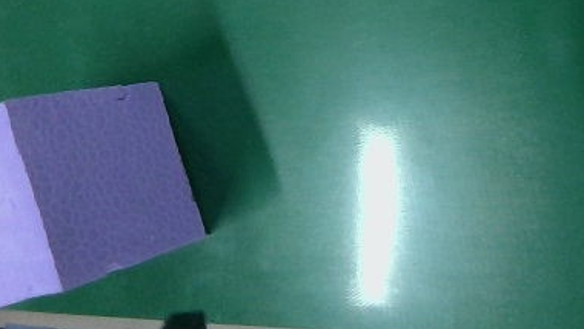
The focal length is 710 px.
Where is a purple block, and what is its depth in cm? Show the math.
Position in the image: (62, 189)
Edges: (35, 98), (86, 281)
Size in pixels = √((86 − 35)² + (281 − 98)²) = 190 px
Real size ≈ 5.9 cm
Depth = focal length × real size ÷ size in pixels = 710 × 5.9 ÷ 190 = 22.0 cm
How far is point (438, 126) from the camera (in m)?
0.208
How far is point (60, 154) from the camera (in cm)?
22.4
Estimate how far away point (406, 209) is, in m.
0.216
